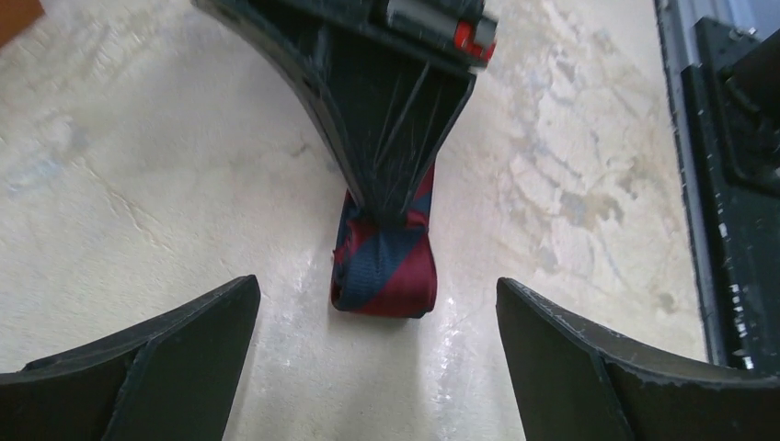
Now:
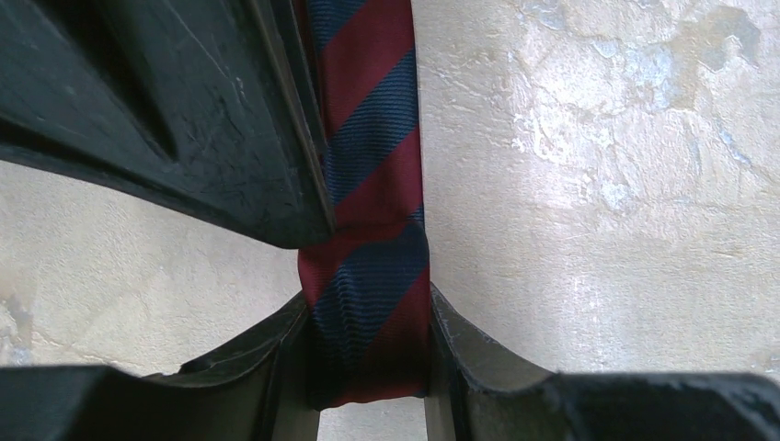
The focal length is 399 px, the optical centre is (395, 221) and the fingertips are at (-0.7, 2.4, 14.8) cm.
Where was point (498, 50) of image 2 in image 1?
[499, 158]
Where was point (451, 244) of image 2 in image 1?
[444, 242]
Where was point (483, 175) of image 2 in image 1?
[475, 212]
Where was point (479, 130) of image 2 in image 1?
[478, 189]
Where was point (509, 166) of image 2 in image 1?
[491, 215]
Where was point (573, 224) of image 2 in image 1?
[521, 264]
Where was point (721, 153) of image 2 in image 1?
[605, 262]
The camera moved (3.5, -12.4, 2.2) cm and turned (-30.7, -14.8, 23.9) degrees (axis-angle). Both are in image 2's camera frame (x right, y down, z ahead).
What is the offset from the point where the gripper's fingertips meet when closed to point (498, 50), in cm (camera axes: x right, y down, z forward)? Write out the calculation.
Same point in image 1: (499, 158)
Lens distortion: small
Without the rotation = (499, 158) rotated by (30.7, 14.8, -23.9) degrees = (567, -222)
Shift in y = -222 − 50 = -272 px
Pixels from centre = -222 − 221 = -443 px
Depth = (focal length × move down − pixels from centre × move ahead) / shift = (399 × (-12.4) − (-443) × 2.2) / (-272) = (-4947.6 − (-974.6)) / (-272) = -3973 / (-272) = 14.6 cm
Right of the camera = (x − centre x) × depth / focal length = (498 − 395) × 14.6 / 399 = 3.8 cm
Down from the camera = (y − centre y) × depth / focal length = (50 − 221) × 14.6 / 399 = -6.3 cm
From the fingertips = (right, down, depth) − fingertips = (3.8, -6.3, 14.6) − (-0.7, 2.4, 14.8) = (4.5, -8.7, -0.2) cm
Between the fingers? no
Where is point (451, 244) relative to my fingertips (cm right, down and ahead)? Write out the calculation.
Same point in image 1: (444, 242)
Lens distortion: small
Without the rotation = (444, 242) rotated by (30.7, 14.8, -23.9) degrees = (524, -44)
Shift in y = -44 − 244 = -288 px
Pixels from centre = -44 − 221 = -265 px
Depth = (focal length × move down − pixels from centre × move ahead) / shift = (399 × (-12.4) − (-265) × 2.2) / (-288) = (-4947.6 − (-583)) / (-288) = -4364.6 / (-288) = 15.2 cm
Right of the camera = (x − centre x) × depth / focal length = (451 − 395) × 15.2 / 399 = 2.1 cm
Down from the camera = (y − centre y) × depth / focal length = (244 − 221) × 15.2 / 399 = 0.9 cm
From the fingertips = (right, down, depth) − fingertips = (2.1, 0.9, 15.2) − (-0.7, 2.4, 14.8) = (2.8, -1.5, 0.4) cm
Between the fingers? maybe
